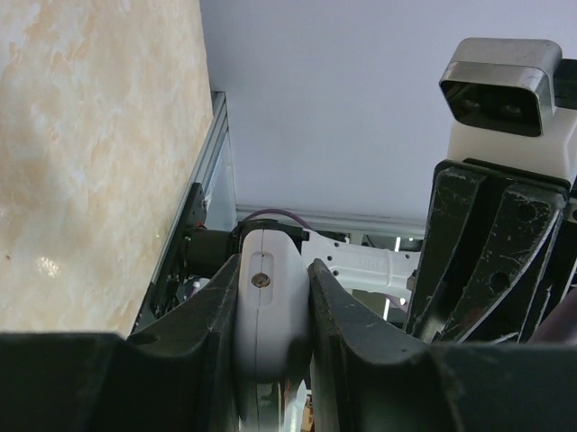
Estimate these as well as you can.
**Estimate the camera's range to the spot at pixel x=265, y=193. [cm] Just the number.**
84.7

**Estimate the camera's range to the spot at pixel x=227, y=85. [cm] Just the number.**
66.1

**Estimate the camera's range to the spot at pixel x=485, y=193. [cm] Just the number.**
19.3

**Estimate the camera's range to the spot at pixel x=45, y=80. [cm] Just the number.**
22.0

